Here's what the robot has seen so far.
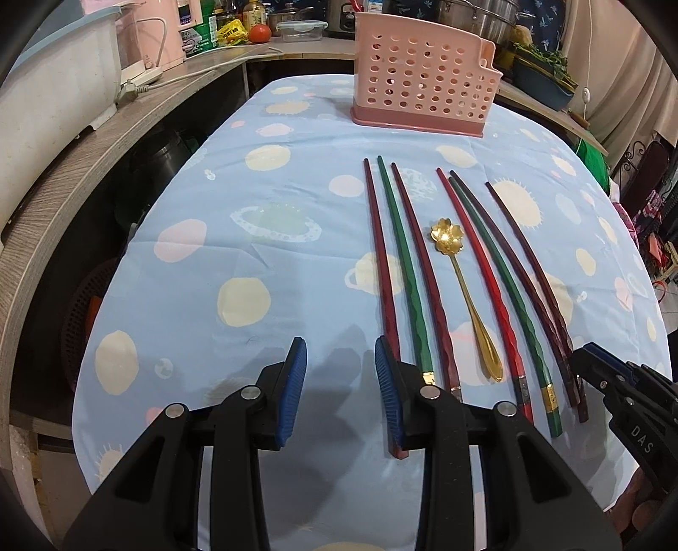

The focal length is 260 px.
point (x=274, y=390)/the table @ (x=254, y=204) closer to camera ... Point (x=274, y=390)
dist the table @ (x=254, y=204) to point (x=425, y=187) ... 15 cm
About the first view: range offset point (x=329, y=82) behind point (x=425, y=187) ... 17 cm
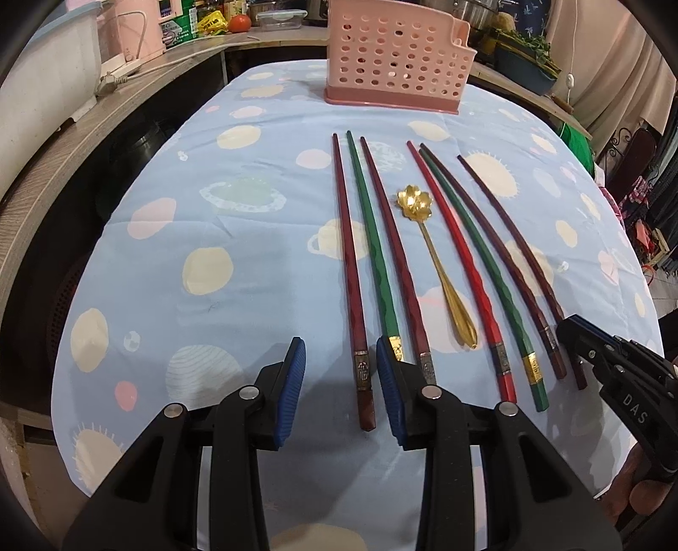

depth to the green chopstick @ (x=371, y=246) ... 16 cm
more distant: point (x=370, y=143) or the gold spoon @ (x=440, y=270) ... Point (x=370, y=143)
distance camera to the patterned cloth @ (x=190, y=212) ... 17 cm
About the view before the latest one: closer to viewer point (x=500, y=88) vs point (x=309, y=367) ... Point (x=309, y=367)
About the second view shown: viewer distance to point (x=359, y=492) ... 9 cm
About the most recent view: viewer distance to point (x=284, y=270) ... 15 cm
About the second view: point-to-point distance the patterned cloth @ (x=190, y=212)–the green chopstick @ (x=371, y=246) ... 14 cm
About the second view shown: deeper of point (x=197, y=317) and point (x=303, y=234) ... Point (x=303, y=234)
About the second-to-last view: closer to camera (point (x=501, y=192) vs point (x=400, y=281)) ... Point (x=400, y=281)
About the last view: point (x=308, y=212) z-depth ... 17 cm
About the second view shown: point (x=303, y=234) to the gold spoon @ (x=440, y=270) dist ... 9 cm
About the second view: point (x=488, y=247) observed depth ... 17 cm
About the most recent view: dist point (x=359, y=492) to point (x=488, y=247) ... 18 cm
